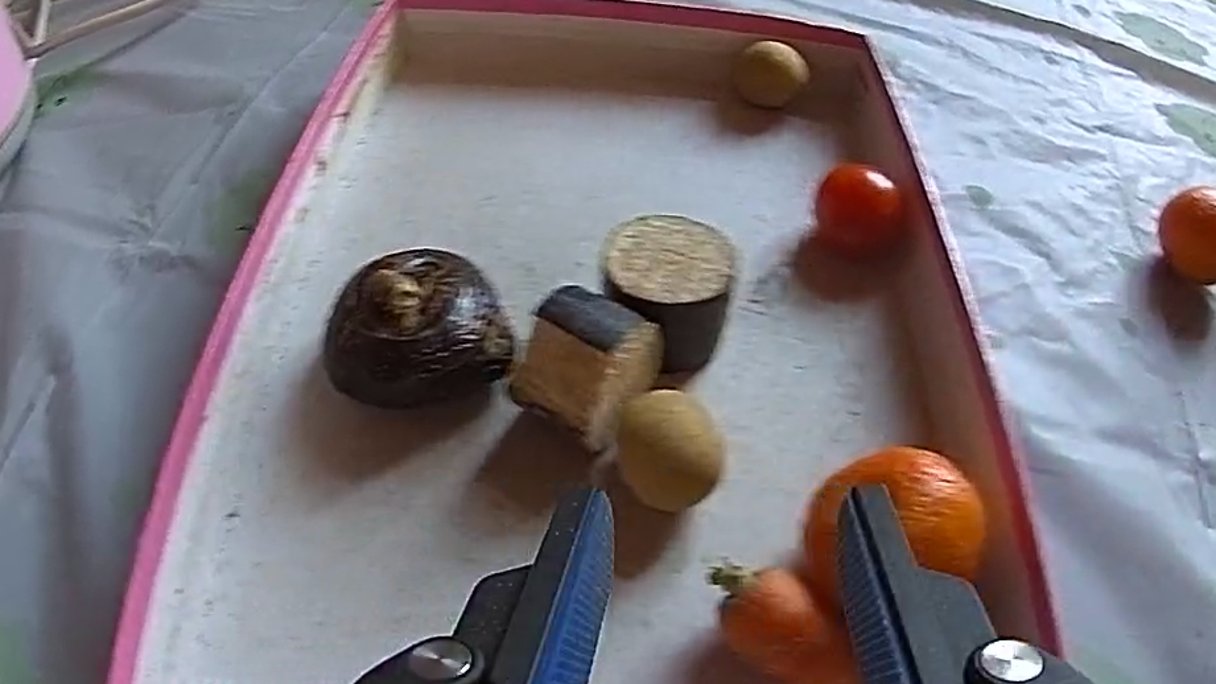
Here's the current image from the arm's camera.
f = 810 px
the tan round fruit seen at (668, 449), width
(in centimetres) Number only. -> 2.4
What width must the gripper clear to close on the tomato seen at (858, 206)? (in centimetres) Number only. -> 3.0
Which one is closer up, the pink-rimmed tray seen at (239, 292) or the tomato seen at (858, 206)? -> pink-rimmed tray
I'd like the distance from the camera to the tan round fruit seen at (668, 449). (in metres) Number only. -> 0.174
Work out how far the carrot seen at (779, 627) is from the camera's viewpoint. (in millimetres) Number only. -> 151
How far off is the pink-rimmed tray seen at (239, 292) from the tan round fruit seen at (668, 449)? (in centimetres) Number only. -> 11.1
